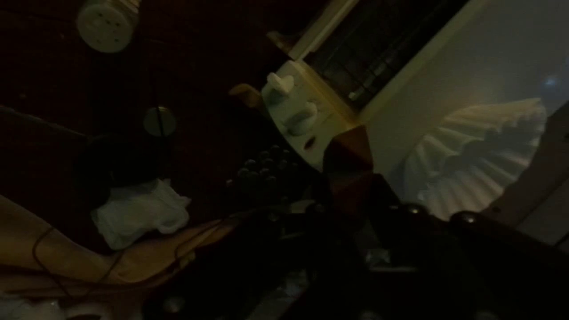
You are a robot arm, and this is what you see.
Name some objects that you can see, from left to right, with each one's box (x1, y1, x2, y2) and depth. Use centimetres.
1. crumpled white tissue: [92, 180, 191, 250]; 49.5 cm
2. white paper coffee filter: [404, 99, 547, 220]; 36.8 cm

